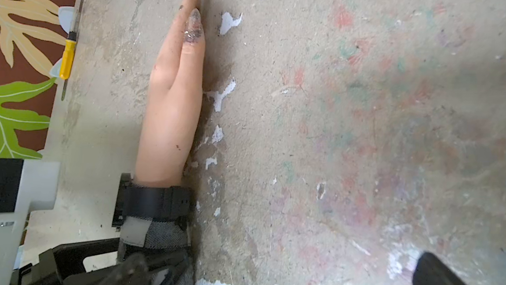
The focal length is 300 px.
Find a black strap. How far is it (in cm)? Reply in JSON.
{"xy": [150, 202], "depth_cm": 22.8}
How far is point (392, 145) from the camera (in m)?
0.163
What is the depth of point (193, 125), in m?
0.253
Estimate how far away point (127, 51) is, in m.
0.425
